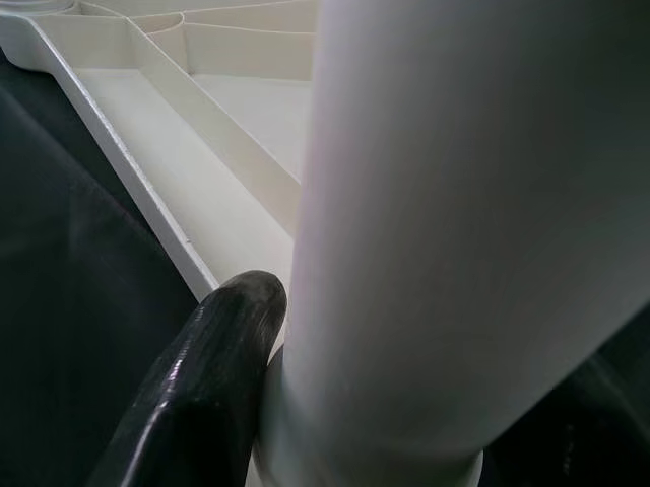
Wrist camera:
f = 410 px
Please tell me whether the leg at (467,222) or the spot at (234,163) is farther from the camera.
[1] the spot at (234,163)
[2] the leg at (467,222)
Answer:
1
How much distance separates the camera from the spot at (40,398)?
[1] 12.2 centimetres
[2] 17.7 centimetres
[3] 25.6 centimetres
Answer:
1
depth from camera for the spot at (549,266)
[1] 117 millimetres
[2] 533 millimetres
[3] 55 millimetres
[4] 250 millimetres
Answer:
3
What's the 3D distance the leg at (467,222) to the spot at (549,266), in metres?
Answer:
0.013 metres
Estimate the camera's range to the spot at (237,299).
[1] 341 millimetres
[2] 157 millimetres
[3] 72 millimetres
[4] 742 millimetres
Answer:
3
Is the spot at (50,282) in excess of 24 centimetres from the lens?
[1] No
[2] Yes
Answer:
1
